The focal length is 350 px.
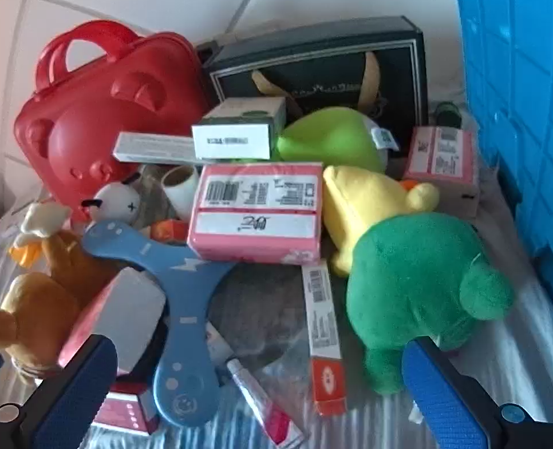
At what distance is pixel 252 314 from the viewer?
0.334m

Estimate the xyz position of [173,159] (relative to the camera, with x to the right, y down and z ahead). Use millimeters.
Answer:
(-112, -71, 375)

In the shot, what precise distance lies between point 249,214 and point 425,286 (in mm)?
151

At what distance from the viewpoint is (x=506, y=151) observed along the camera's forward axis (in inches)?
9.98

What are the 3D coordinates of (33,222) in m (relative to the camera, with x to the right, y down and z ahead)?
(-0.261, -0.004, 0.319)

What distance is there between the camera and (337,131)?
340 mm

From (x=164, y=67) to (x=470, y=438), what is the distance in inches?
16.92

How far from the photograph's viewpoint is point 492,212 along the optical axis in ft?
1.117

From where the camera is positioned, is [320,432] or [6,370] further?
[6,370]

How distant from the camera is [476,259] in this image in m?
0.208

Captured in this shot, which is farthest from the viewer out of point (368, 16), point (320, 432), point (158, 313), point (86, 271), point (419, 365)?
point (368, 16)

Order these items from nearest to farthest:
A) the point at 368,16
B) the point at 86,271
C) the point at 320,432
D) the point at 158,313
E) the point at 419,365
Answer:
the point at 419,365 → the point at 320,432 → the point at 158,313 → the point at 86,271 → the point at 368,16

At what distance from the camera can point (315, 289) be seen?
0.293 metres

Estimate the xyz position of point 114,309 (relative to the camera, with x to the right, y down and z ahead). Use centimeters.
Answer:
(-13.0, 6.8, 26.1)

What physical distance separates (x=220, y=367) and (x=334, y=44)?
0.361m

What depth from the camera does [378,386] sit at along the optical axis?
9.03 inches

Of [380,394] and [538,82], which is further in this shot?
[380,394]

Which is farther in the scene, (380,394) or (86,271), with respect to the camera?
(86,271)

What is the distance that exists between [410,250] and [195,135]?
0.213 meters

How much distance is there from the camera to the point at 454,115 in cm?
45.1

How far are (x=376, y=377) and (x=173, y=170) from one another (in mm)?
302

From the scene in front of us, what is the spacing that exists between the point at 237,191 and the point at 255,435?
0.205 meters

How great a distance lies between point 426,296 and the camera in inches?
8.49
